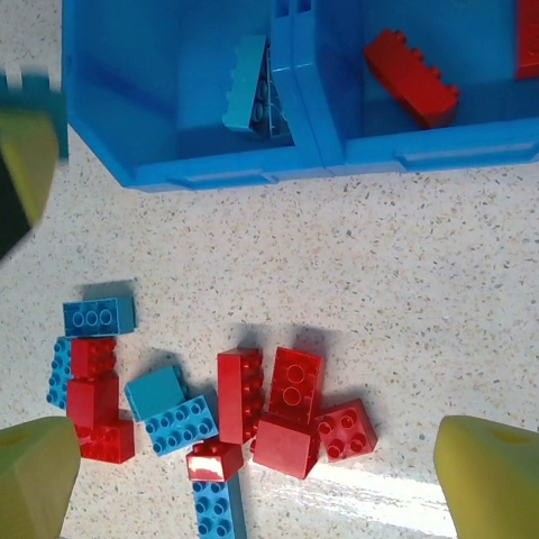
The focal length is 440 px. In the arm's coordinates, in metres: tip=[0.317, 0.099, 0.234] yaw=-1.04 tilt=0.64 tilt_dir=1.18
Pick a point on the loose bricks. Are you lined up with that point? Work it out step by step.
Loose bricks: at (225, 410)
Going straight down, the gripper lands at: (390, 335)
Error right in the image: about -0.112 m
Error up in the image: about -0.054 m
Image right, in the arm's axes = (cos(yaw), sin(yaw)) = (cos(-1.04), sin(-1.04)) = (0.506, -0.862)
Image up, in the arm's axes = (-sin(yaw), cos(yaw)) = (0.862, 0.506)
Move = error right * image right + error up * image up = -0.112 * (0.506, -0.862) + (-0.054) * (0.862, 0.506) = (-0.103, 0.069) m
Target = tip + move = (0.317, 0.099) + (-0.103, 0.069) = (0.214, 0.168) m
Length of the move = sqrt((-0.103)^2 + 0.069^2) = 0.124 m
Lined up (within 0.02 m)? 0.124 >= 0.02, so no
